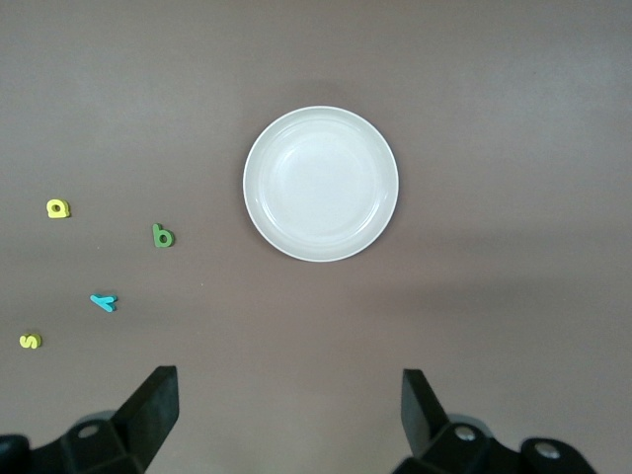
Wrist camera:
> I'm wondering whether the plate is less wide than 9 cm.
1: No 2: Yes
1
